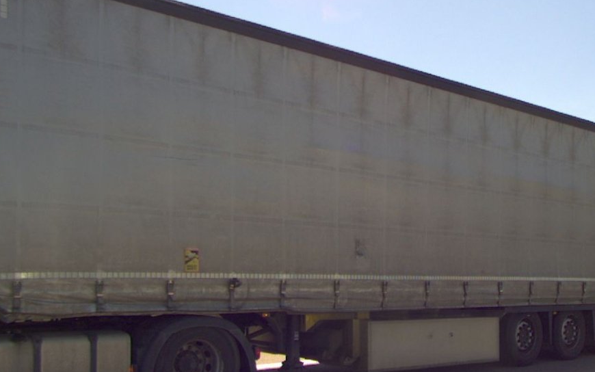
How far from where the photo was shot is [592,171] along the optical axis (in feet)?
37.8

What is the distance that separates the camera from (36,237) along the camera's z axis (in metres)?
6.28

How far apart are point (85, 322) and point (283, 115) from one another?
3178 millimetres

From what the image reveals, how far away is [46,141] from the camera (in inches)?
253

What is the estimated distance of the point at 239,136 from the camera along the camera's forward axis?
24.8ft

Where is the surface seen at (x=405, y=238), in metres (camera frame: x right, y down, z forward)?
(1.44, 0.66, 8.85)

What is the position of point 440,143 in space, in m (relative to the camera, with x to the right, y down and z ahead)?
(1.99, -0.56, 9.37)

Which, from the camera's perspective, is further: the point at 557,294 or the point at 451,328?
the point at 557,294

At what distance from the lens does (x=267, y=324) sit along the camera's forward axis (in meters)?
9.76

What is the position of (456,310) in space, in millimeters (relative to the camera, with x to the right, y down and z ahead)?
(2457, 1836, 10146)

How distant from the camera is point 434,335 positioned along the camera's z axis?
29.8 feet

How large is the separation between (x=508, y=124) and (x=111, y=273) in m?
6.44

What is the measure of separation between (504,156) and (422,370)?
11.0ft

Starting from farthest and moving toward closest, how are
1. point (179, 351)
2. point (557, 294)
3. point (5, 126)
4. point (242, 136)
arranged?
point (557, 294) → point (242, 136) → point (179, 351) → point (5, 126)

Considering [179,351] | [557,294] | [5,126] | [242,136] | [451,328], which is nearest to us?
[5,126]

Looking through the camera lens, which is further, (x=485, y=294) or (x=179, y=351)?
(x=485, y=294)

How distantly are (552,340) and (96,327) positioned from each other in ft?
24.1

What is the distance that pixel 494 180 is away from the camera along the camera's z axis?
9959 mm

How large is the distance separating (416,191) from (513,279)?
241 cm

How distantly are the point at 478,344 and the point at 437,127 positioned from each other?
10.1ft

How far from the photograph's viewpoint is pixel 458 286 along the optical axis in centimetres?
938

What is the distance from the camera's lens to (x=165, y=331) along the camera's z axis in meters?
7.65

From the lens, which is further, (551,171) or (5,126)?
(551,171)
